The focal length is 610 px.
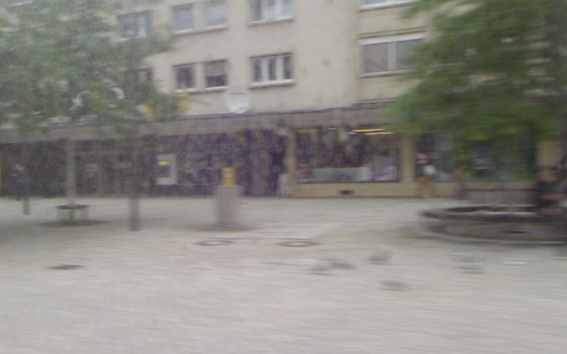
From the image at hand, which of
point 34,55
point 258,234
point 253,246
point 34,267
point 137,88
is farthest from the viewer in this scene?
point 137,88

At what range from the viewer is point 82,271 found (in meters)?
9.84

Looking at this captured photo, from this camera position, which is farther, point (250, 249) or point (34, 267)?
point (250, 249)

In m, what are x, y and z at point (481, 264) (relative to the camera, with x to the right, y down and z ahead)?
(3.08, 1.33, 9.77)

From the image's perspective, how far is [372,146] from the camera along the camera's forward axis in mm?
34248

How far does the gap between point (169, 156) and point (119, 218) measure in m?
11.7

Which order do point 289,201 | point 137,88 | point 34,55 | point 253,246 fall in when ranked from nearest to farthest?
point 253,246
point 34,55
point 137,88
point 289,201

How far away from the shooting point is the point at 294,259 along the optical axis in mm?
10255

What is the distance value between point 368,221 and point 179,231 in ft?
17.0

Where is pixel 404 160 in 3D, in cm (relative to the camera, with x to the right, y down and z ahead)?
(504, -67, 2605)

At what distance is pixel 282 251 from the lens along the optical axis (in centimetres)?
1115

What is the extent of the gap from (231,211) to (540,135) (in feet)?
24.2

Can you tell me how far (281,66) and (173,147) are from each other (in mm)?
7968

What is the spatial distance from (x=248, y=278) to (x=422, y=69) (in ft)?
19.9

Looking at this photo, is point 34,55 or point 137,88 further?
point 137,88

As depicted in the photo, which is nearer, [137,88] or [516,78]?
[516,78]

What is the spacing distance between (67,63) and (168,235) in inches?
216

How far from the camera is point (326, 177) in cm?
2795

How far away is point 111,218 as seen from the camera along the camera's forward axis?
1868 centimetres

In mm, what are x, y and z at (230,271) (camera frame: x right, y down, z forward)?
(-831, 1409, 9299)

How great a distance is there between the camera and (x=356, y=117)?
25848 millimetres

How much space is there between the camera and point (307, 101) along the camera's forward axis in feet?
90.0

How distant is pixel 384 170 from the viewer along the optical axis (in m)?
26.5
